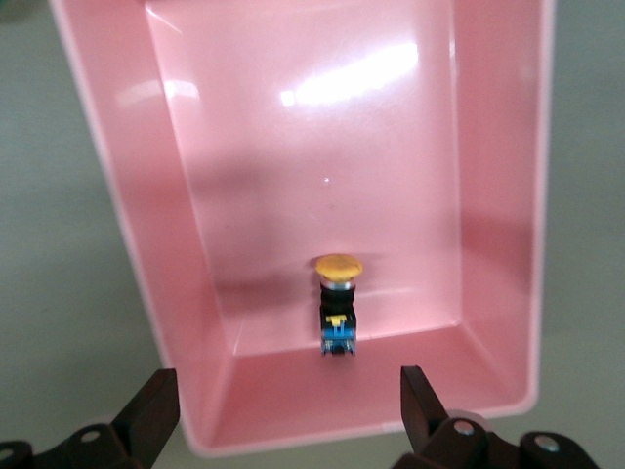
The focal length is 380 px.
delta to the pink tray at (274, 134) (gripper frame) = 19 millimetres left, then 123 millimetres up, then 149 millimetres forward
